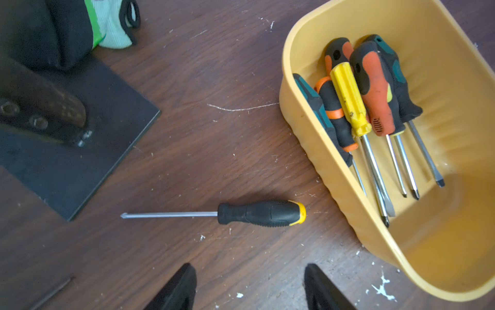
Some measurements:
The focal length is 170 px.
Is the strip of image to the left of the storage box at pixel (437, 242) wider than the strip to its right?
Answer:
yes
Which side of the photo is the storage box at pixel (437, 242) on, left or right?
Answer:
right
